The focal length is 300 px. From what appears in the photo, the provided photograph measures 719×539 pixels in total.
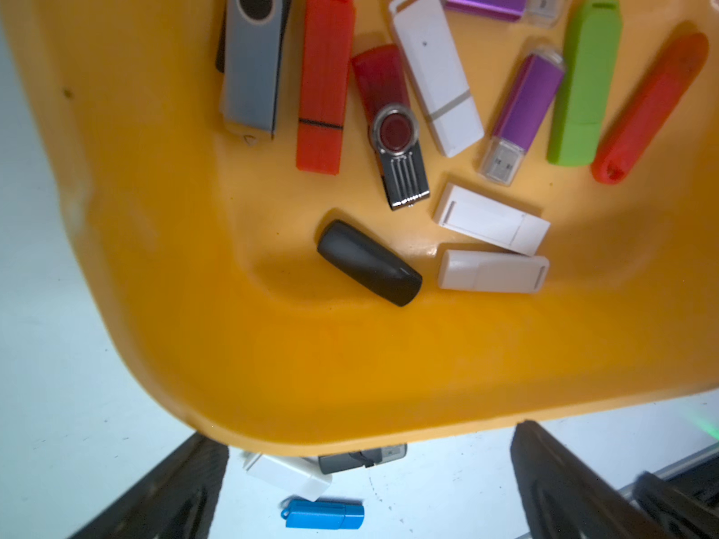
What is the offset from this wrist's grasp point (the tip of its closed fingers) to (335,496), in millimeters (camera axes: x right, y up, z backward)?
(-21, -93, -109)

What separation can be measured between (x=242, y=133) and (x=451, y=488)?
0.822ft

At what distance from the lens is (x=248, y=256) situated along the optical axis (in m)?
0.135

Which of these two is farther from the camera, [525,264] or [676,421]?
[676,421]

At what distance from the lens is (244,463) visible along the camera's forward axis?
0.180m

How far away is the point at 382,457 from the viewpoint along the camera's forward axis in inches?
7.36

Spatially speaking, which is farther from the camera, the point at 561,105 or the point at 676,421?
the point at 676,421

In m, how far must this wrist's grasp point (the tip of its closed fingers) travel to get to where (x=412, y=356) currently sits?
0.038

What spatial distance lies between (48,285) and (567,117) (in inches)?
8.88

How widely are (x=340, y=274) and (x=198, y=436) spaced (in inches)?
3.07

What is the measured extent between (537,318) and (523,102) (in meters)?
0.090

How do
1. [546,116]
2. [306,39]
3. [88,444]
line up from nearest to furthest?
[306,39] → [546,116] → [88,444]

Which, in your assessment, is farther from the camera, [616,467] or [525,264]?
[616,467]

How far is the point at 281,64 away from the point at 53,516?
0.254 meters

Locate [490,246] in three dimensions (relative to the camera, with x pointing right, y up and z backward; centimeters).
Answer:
(6.5, 1.1, -14.6)

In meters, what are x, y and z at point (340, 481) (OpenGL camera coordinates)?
(-0.012, -0.130, -0.200)

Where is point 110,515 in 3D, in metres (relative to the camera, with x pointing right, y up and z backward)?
(-0.050, -0.047, -0.064)

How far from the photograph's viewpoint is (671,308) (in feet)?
0.452

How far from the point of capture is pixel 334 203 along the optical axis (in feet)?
0.430

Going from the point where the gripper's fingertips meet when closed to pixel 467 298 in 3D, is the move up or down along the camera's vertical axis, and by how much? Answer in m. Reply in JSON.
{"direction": "up", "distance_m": 0.036}

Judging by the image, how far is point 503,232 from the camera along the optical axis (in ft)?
0.457

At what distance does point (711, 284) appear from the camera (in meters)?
0.136

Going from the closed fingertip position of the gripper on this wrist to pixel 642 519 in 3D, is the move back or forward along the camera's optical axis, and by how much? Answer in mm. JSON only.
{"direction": "back", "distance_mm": 38}

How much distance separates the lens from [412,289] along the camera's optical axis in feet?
0.461

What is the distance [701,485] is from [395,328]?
0.360m

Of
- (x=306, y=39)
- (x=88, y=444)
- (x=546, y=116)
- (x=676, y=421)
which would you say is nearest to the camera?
(x=306, y=39)

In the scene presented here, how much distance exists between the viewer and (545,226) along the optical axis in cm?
14.0
